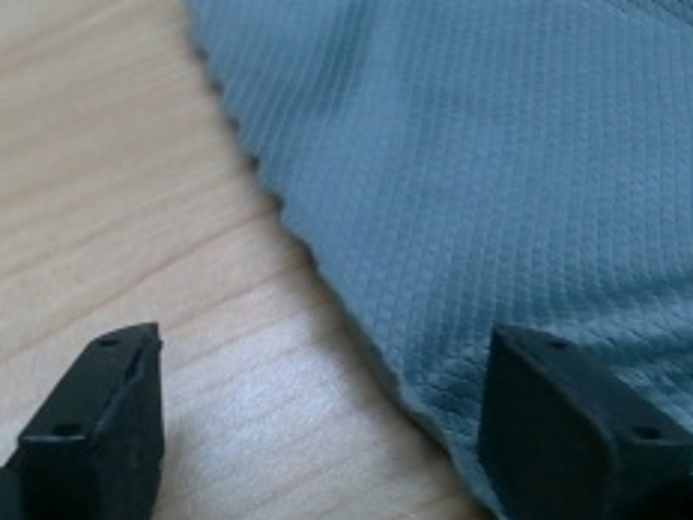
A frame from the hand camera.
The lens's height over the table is 4 inches.
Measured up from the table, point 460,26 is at 0 inches.
